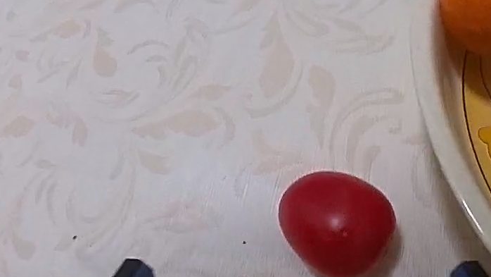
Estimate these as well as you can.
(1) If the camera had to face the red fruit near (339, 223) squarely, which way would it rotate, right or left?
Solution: right
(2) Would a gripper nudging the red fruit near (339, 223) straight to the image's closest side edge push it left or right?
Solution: right
